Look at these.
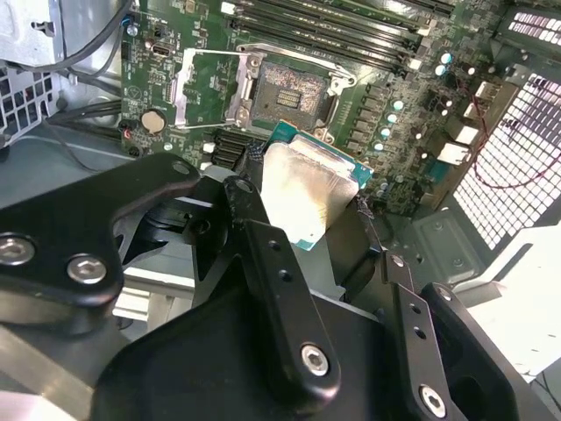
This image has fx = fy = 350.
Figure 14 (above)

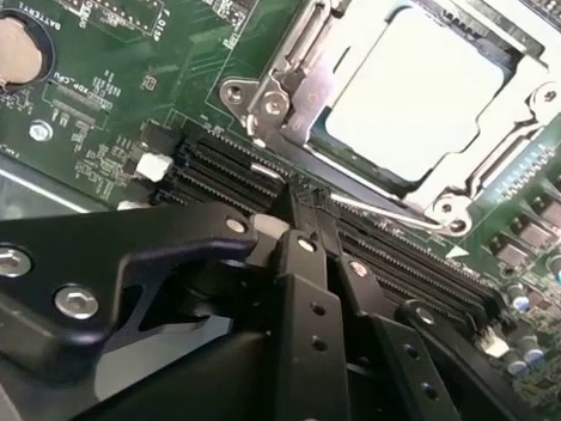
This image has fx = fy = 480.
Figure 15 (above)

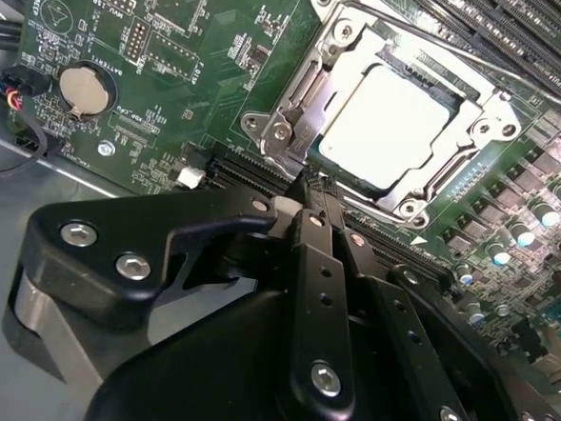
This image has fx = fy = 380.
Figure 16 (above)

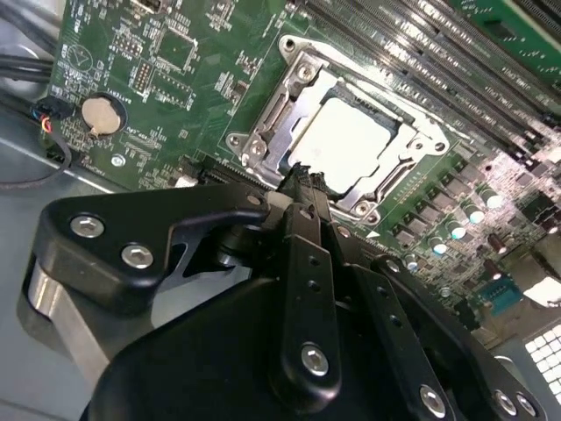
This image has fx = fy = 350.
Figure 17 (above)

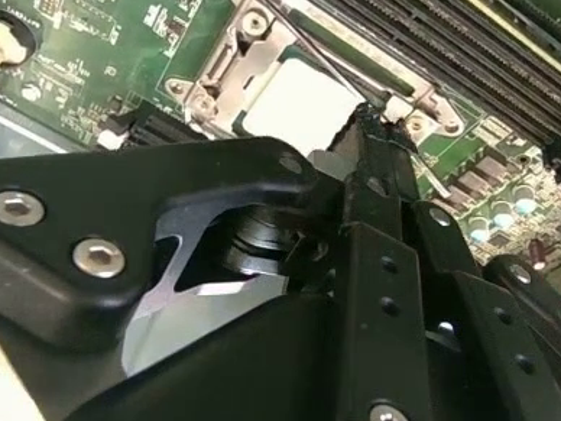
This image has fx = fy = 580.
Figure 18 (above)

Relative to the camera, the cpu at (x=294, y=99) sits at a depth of 21.0 cm.
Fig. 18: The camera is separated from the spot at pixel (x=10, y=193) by 7.6 cm.
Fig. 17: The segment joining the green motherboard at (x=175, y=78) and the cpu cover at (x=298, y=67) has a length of 6.2 cm.
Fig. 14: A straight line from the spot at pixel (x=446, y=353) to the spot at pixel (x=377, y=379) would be 3.9 cm long.
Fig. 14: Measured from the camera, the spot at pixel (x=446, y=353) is 9.9 cm away.
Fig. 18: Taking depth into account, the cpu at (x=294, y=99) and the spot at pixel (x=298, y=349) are 14.5 cm apart.
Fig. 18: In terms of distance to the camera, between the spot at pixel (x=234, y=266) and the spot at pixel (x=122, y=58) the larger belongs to the spot at pixel (x=122, y=58).
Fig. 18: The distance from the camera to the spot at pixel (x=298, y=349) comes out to 7.8 cm.
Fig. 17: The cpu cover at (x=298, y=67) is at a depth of 15.9 cm.
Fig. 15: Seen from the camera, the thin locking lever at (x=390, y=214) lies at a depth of 17.4 cm.
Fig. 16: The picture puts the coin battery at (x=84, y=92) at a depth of 15.6 cm.
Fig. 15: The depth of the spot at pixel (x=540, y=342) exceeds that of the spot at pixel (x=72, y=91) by 4.9 cm.
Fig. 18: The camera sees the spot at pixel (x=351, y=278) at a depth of 8.4 cm.
